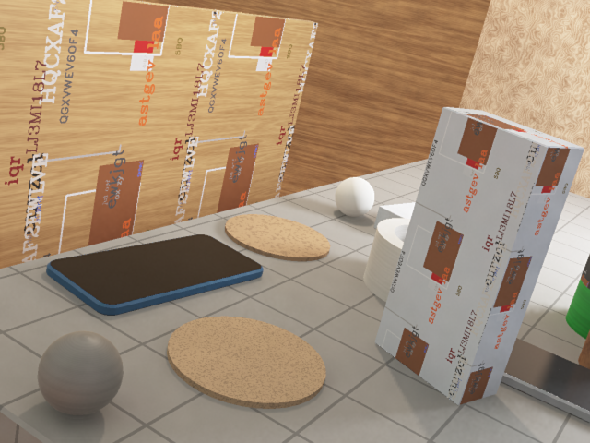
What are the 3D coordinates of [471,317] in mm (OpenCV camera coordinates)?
(112, 61, 470)

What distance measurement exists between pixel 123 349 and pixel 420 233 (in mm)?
207

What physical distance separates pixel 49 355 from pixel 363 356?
0.738ft

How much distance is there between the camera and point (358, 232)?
765 mm

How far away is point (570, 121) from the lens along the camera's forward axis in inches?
45.91

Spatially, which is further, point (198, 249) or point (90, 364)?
point (198, 249)

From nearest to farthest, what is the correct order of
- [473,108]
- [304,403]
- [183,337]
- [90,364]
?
[90,364]
[304,403]
[183,337]
[473,108]

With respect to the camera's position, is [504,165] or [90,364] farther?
[504,165]

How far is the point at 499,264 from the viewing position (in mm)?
452

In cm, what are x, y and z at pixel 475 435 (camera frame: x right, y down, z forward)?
(11.0, 13.0, 45.3)

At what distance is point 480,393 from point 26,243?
684 millimetres

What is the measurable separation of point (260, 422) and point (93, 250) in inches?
9.14

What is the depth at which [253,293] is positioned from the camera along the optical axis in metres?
0.571

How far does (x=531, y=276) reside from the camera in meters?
0.472

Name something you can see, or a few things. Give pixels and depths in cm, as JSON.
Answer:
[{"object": "box", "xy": [475, 249], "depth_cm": 46.6}, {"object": "phone", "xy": [152, 273], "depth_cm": 54.5}, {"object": "coaster", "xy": [246, 362], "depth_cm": 46.6}, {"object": "ball", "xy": [80, 373], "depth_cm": 36.5}]

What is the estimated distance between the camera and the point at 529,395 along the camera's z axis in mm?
516

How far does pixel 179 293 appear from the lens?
1.742 ft

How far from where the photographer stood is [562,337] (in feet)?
2.053
